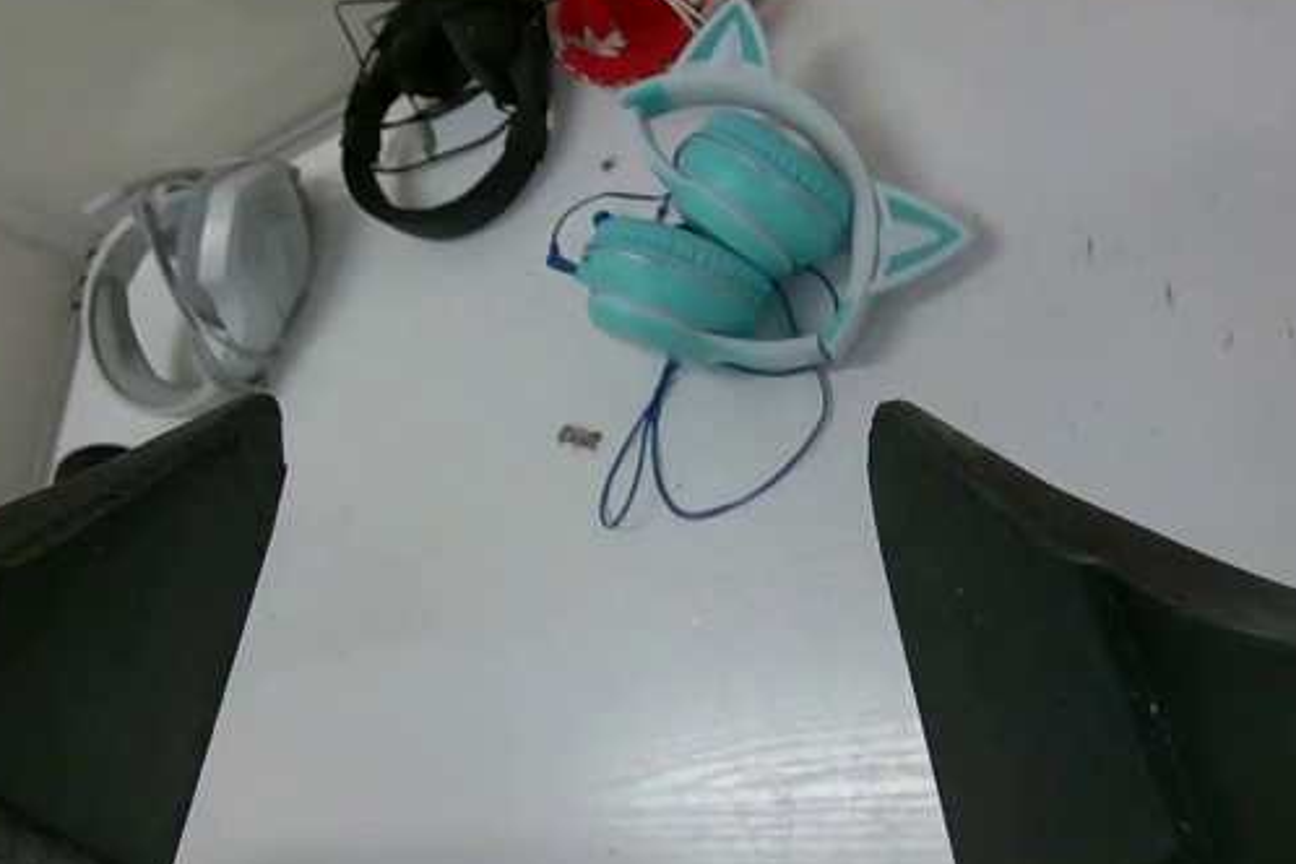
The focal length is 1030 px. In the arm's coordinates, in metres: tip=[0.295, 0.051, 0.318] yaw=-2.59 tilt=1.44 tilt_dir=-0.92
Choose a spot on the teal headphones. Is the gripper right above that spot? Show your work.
Teal headphones: pixel (771, 206)
Spot straight below the gripper: (1095, 701)
Gap right in the image ≈ -0.073 m
Gap up in the image ≈ 0.199 m
Image right, in the arm's axes = (cos(yaw), sin(yaw)) = (cos(-2.59), sin(-2.59)) = (-0.852, -0.524)
Image up, in the arm's axes = (-sin(yaw), cos(yaw)) = (0.524, -0.852)
Move = gap right × image right + gap up × image up = -0.073 × (-0.852, -0.524) + 0.199 × (0.524, -0.852) = (0.166, -0.131) m
New position = tip + move = (0.295, 0.051) + (0.166, -0.131) = (0.461, -0.080) m
Length of the move = √(0.166² + (-0.131)²) = 0.211 m
Lined up (within 0.02 m)? 0.211 ≥ 0.02, so no
